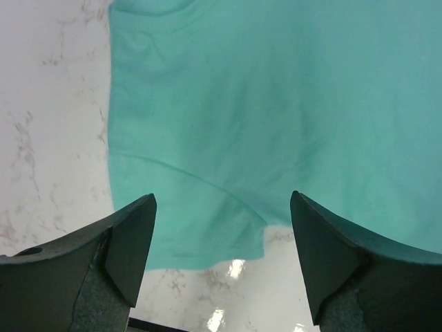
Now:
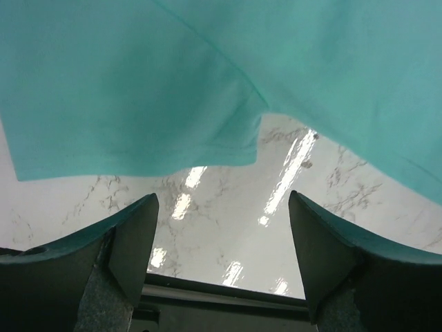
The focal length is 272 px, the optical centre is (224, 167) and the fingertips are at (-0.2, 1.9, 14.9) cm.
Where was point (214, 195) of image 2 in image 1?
[239, 278]
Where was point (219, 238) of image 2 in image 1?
[246, 309]
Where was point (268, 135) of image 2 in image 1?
[272, 237]
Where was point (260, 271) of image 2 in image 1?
out of view
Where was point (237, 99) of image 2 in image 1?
[246, 222]
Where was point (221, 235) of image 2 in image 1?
[247, 306]
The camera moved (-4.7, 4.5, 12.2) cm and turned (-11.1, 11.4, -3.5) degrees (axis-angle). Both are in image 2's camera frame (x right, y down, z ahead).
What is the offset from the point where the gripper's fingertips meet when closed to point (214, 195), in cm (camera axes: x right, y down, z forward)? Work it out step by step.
Match in image 1: (239, 278)
Lens distortion: small
Corrected for the turn = (239, 278) rotated by (11.1, -11.4, 3.5) degrees = (180, 220)
Shift in x = 180 - 214 = -34 px
Pixels from centre = 180 - 224 = -44 px
Depth = (focal length * move right - pixels from centre * move ahead) / shift = (272 * (-4.7) - (-44) * 12.2) / (-34) = (-1278.4 - (-536.8)) / (-34) = -741.6 / (-34) = 21.8 cm
Right of the camera = (x - centre x) * depth / focal length = (214 - 224) * 21.8 / 272 = -0.8 cm
Down from the camera = (y - centre y) * depth / focal length = (195 - 167) * 21.8 / 272 = 2.2 cm
From the fingertips = (right, down, depth) - fingertips = (-0.8, 2.2, 21.8) - (-0.2, 1.9, 14.9) = (-0.6, 0.3, 6.9) cm
Between the fingers? no
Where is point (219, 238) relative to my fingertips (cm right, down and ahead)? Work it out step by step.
Match in image 1: (246, 309)
Lens distortion: small
Corrected for the turn = (246, 309) rotated by (11.1, -11.4, 3.5) degrees = (185, 247)
Shift in x = 185 - 219 = -34 px
Pixels from centre = 185 - 224 = -39 px
Depth = (focal length * move right - pixels from centre * move ahead) / shift = (272 * (-4.7) - (-39) * 12.2) / (-34) = (-1278.4 - (-475.8)) / (-34) = -802.6 / (-34) = 23.6 cm
Right of the camera: about -0.5 cm
Down from the camera: about 6.3 cm
From the fingertips = (right, down, depth) - fingertips = (-0.5, 6.3, 23.6) - (-0.2, 1.9, 14.9) = (-0.3, 4.4, 8.7) cm
Between the fingers? no
